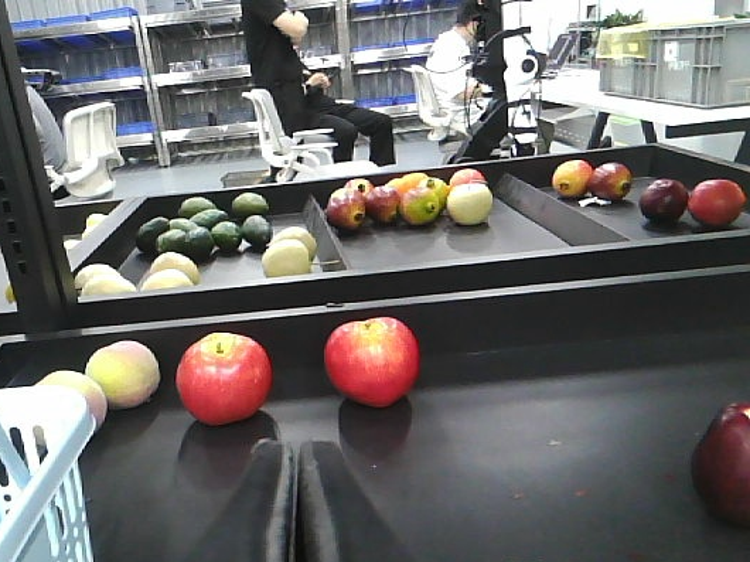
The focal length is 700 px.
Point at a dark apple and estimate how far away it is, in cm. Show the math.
Position in the image: (374, 353)
Edge pixels: (324, 362), (419, 362)
Apparent size = 419 - 324 = 95 px
True size ≈ 9.6 cm
Distance from the camera = focal length · true size / apparent size = 700 · 9.6 / 95 = 70.7 cm
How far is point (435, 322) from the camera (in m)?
0.806
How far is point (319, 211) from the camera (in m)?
1.383
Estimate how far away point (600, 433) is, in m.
0.632
